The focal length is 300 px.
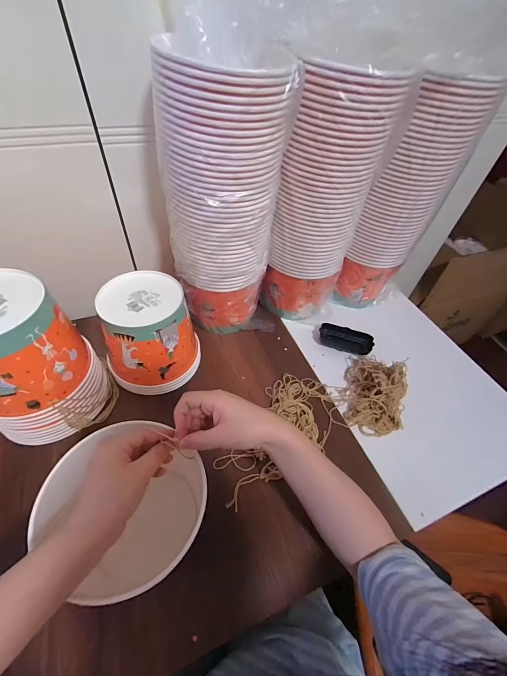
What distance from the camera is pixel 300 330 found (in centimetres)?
66.1

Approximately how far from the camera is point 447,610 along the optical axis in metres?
0.26

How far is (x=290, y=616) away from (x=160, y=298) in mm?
543

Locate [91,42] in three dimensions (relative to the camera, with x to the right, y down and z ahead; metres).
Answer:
(-0.200, -0.364, 0.365)

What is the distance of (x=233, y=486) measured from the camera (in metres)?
0.44

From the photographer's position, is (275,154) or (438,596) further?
(275,154)

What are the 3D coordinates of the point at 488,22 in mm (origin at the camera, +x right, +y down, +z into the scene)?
(246, -330, 310)

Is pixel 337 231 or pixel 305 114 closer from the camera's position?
pixel 305 114

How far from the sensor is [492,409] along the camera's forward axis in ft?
2.23

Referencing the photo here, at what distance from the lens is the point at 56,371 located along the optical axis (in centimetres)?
39.1

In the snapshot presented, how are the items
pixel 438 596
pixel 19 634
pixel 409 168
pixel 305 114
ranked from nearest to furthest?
pixel 19 634
pixel 438 596
pixel 305 114
pixel 409 168

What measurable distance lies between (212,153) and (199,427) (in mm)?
323

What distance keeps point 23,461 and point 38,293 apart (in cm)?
26.3

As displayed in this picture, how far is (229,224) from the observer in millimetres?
422

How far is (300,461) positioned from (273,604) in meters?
0.19

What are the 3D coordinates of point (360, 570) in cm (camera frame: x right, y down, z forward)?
(12.1, 26.2, 33.3)

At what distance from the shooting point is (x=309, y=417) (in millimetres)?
504

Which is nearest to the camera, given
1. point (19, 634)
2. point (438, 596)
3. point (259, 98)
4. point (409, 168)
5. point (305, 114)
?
point (19, 634)

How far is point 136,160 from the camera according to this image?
471mm

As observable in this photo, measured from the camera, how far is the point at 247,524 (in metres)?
0.41

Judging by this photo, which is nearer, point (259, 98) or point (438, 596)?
point (438, 596)

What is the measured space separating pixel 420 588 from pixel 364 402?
28.0 centimetres

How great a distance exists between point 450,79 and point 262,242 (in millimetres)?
319
